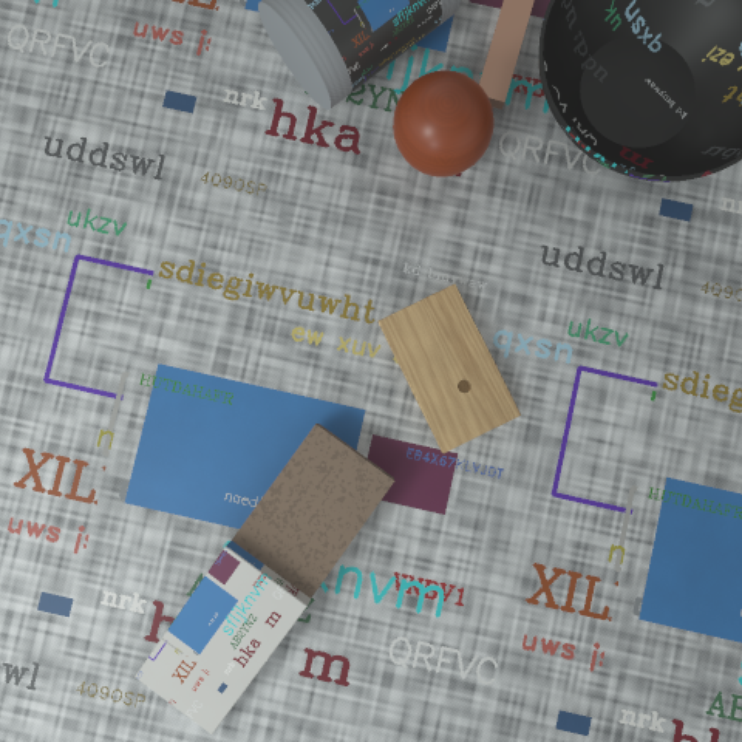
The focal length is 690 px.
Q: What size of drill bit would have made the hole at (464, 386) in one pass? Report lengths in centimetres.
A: approx. 0.8 cm
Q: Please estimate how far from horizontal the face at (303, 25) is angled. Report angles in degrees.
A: approx. 8°
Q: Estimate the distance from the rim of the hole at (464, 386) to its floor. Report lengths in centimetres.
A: approx. 0.5 cm
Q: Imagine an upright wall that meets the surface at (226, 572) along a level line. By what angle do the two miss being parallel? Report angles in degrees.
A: approx. 76°
